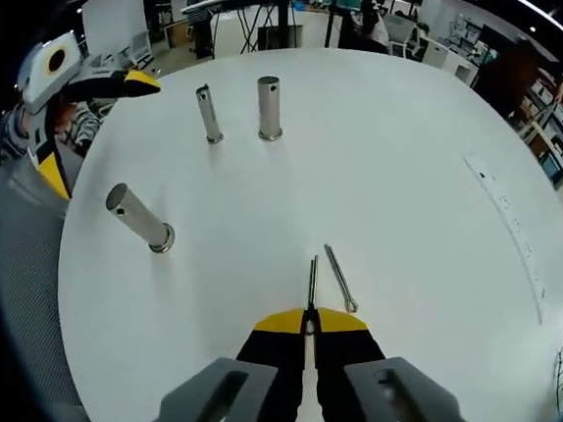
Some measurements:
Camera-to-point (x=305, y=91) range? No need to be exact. Approx. 27 cm
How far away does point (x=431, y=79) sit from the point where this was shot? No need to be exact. Approx. 38 cm
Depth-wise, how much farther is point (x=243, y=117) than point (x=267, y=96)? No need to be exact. Approx. 7 cm
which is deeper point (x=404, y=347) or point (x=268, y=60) Point (x=268, y=60)
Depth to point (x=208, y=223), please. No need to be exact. Approx. 16 cm
